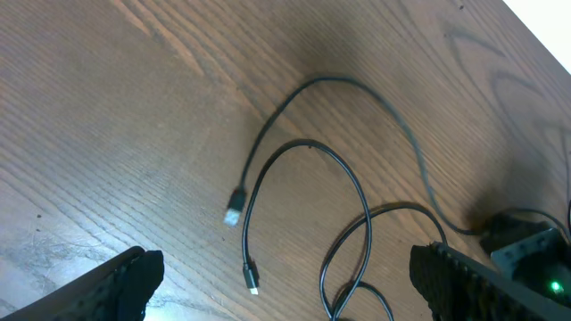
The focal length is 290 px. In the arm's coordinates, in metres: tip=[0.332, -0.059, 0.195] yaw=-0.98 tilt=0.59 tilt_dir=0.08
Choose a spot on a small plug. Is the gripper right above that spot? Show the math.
Small plug: pixel (236, 201)
Going straight down, the gripper lands at: (223, 204)
Gap right in the picture ≈ 0.013 m
Gap up in the picture ≈ 0.002 m
Picture right, in the arm's axes = (cos(yaw), sin(yaw)) = (cos(-0.98), sin(-0.98)) = (0.557, -0.830)
Picture up, in the arm's axes = (-sin(yaw), cos(yaw)) = (0.830, 0.557)
Move = gap right · picture right + gap up · picture up = 0.013 · (0.557, -0.830) + 0.002 · (0.830, 0.557) = (0.009, -0.010) m
Target = tip + move = (0.332, -0.059) + (0.009, -0.010) = (0.341, -0.069) m
Length of the move = √(0.009² + (-0.010)²) = 0.013 m
Lined up (within 0.02 m)? 0.013 < 0.02, so yes
